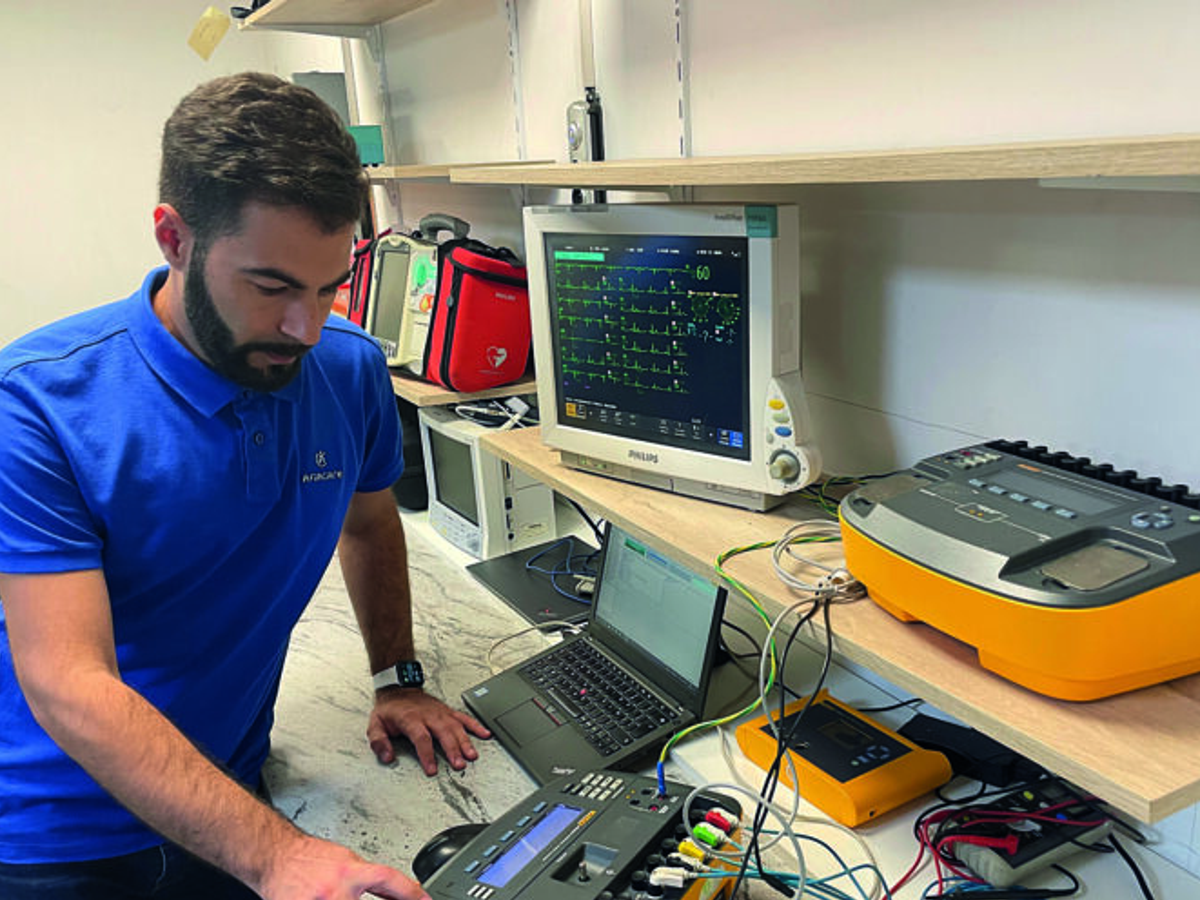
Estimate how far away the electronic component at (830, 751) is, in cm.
124.3
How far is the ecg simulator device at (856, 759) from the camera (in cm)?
124.3
